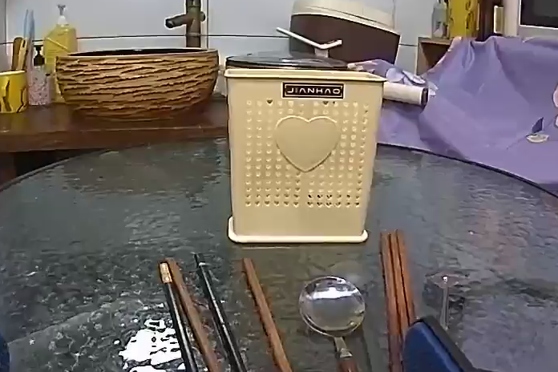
the purple flowered cloth located at x=527, y=103 is the destination; in depth from the camera, the cream perforated utensil holder located at x=304, y=129 goes farther
Which way the cream perforated utensil holder located at x=304, y=129 moves to reach the purple flowered cloth located at x=527, y=103, left or right in the image: right.
